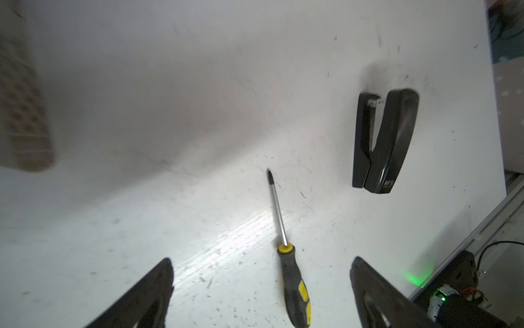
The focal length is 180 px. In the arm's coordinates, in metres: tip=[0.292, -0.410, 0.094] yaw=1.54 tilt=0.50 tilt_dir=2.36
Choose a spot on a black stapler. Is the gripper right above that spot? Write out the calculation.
Black stapler: pixel (377, 165)
Where the gripper would land: (230, 208)
Error right in the image ≈ 0.150 m
Error up in the image ≈ 0.034 m
Image right, in the arm's axes = (cos(yaw), sin(yaw)) = (cos(1.54), sin(1.54)) = (0.031, 1.000)
Image up, in the arm's axes = (-sin(yaw), cos(yaw)) = (-1.000, 0.031)
Move = error right · image right + error up · image up = 0.150 · (0.031, 1.000) + 0.034 · (-1.000, 0.031) = (-0.029, 0.151) m
New position = tip + move = (0.292, -0.410) + (-0.029, 0.151) = (0.263, -0.259) m
Distance to move = √((-0.029)² + 0.151²) = 0.154 m
Lined up (within 0.02 m)? 0.154 ≥ 0.02, so no
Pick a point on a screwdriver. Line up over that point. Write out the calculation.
Screwdriver: pixel (295, 292)
Where the gripper would land: (230, 208)
Error right in the image ≈ 0.058 m
Error up in the image ≈ -0.079 m
Image right, in the arm's axes = (cos(yaw), sin(yaw)) = (cos(1.54), sin(1.54)) = (0.031, 1.000)
Image up, in the arm's axes = (-sin(yaw), cos(yaw)) = (-1.000, 0.031)
Move = error right · image right + error up · image up = 0.058 · (0.031, 1.000) + (-0.079) · (-1.000, 0.031) = (0.081, 0.056) m
New position = tip + move = (0.292, -0.410) + (0.081, 0.056) = (0.373, -0.354) m
Distance to move = √(0.081² + 0.056²) = 0.098 m
Lined up already (within 0.02 m)? 0.098 ≥ 0.02, so no
